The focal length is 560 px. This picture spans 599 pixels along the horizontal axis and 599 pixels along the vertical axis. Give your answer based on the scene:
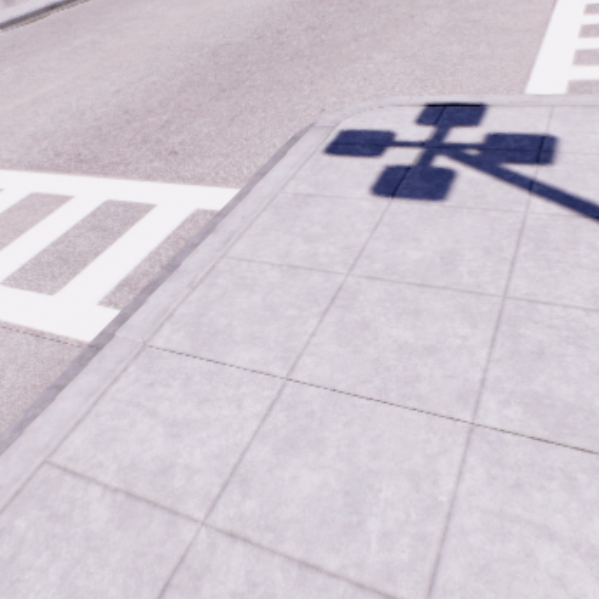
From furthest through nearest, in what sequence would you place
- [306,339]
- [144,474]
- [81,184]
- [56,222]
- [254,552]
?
[81,184] > [56,222] > [306,339] > [144,474] > [254,552]

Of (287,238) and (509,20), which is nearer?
(287,238)

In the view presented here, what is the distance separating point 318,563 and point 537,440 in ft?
4.71

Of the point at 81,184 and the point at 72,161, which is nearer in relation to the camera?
the point at 81,184

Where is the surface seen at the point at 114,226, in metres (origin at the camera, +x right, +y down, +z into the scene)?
(-2.24, -0.89, 6.61)

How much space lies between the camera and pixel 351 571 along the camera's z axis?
2844mm

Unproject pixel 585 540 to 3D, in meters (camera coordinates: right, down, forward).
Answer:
(1.40, 1.18, 2.82)

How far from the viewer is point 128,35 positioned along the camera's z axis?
50.0ft

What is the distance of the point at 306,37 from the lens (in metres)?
12.2

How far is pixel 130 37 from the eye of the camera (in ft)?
49.3

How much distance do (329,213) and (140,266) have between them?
2050mm

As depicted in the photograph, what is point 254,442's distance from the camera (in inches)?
140

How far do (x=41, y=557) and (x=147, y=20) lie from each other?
1707cm

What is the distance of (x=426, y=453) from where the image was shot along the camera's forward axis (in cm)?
332

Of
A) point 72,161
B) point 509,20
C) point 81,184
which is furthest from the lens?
point 509,20

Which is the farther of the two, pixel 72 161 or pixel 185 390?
pixel 72 161

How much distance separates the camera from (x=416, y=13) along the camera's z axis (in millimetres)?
12386

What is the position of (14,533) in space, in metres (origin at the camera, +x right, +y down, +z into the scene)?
(-1.69, 1.38, 3.26)

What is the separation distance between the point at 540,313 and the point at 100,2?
22.4 metres

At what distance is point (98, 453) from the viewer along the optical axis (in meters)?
3.64

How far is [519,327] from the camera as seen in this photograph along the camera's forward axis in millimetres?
4001

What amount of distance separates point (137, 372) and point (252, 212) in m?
2.30

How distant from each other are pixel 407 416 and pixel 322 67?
8449mm
